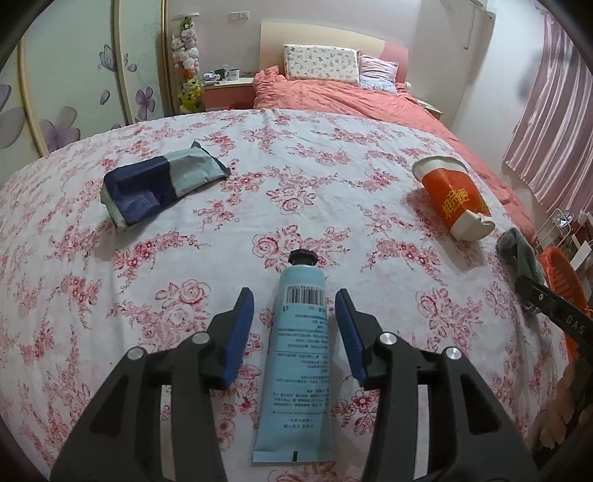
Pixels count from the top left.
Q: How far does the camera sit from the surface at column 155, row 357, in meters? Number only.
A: 0.064
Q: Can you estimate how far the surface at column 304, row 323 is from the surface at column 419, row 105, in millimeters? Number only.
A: 2224
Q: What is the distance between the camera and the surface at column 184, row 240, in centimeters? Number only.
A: 14.9
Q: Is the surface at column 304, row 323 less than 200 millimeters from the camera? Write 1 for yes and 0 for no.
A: 1
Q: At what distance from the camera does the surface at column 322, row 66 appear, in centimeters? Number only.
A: 147.0
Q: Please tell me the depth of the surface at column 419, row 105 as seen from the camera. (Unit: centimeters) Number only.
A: 155.8
